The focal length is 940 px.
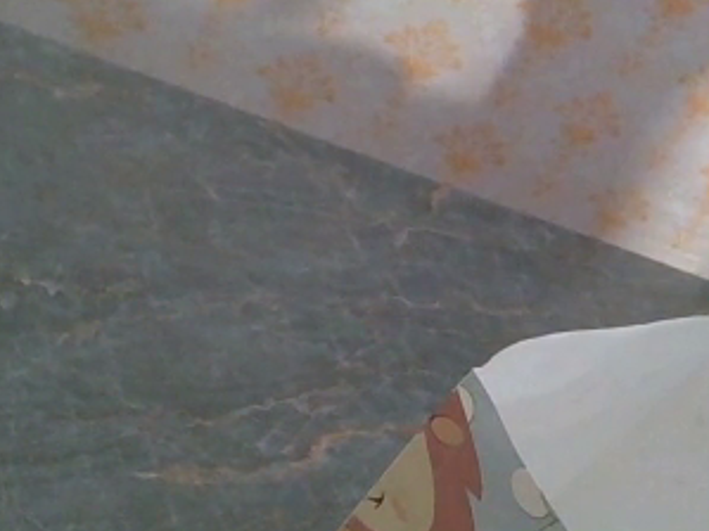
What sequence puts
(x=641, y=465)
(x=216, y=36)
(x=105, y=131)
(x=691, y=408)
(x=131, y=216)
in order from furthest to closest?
1. (x=216, y=36)
2. (x=105, y=131)
3. (x=131, y=216)
4. (x=691, y=408)
5. (x=641, y=465)

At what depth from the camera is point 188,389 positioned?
0.494m

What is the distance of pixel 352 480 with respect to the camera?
1.638ft

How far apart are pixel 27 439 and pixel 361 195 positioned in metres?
0.310

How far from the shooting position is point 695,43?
0.655 meters

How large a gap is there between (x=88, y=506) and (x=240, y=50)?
1.128 ft

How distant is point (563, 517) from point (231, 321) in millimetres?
387

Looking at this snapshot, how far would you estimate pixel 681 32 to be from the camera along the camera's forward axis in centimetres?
64.9

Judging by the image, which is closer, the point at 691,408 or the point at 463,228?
the point at 691,408

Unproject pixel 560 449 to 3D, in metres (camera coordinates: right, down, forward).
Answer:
(0.040, 0.036, 0.181)

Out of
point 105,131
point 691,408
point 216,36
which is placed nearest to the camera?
point 691,408

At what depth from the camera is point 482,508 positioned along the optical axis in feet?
0.596

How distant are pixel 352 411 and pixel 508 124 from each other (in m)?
0.279

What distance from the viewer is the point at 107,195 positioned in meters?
0.565

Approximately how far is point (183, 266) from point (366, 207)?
16.3cm

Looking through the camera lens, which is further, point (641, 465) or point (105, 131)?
point (105, 131)

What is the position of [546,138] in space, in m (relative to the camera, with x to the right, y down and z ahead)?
(0.149, -0.098, 0.710)

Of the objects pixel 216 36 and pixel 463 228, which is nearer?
pixel 216 36

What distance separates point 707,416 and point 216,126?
49.8 cm

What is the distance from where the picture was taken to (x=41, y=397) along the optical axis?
0.455m

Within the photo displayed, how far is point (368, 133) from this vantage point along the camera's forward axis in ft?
2.311

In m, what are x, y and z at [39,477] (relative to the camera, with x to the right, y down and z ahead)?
(-0.138, 0.093, 0.427)

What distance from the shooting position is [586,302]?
2.319ft
